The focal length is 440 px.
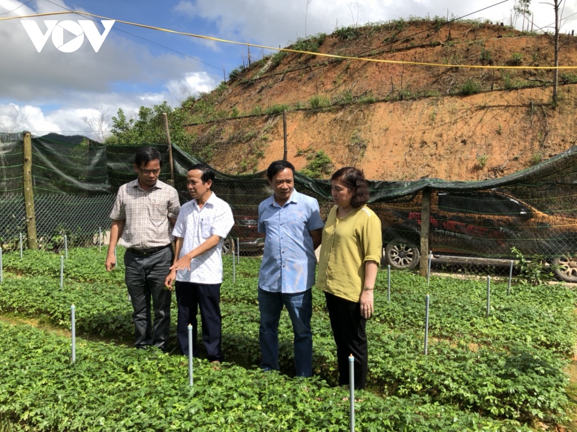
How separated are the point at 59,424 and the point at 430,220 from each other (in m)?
6.56

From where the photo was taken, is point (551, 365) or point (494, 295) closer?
point (551, 365)

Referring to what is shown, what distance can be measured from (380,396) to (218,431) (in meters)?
1.58

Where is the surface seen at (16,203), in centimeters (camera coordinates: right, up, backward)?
(-541, 26, -873)

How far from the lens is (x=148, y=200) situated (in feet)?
13.4

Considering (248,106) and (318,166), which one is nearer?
(318,166)

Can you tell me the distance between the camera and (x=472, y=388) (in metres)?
3.40

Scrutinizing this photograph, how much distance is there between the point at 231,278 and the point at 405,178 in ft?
39.3

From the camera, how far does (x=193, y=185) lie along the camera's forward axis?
3758mm

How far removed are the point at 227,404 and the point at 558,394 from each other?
2449 millimetres

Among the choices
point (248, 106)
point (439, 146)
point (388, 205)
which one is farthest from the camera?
point (248, 106)

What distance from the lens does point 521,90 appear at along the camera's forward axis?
56.9ft

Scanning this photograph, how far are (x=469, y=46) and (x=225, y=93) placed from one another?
15824 millimetres

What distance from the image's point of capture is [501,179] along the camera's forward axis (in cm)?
734

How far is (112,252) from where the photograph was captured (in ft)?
13.6

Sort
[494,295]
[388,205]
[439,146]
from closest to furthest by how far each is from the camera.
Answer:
[494,295] < [388,205] < [439,146]

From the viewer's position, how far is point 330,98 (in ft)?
76.5

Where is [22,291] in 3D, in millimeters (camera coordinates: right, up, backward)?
(-3634, -1033, -6000)

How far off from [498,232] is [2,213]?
916cm

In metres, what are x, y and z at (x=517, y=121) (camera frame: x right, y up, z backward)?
(8.71, 3.61, -16.72)

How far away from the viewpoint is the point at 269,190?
9.45 metres

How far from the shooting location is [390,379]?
3.73 meters
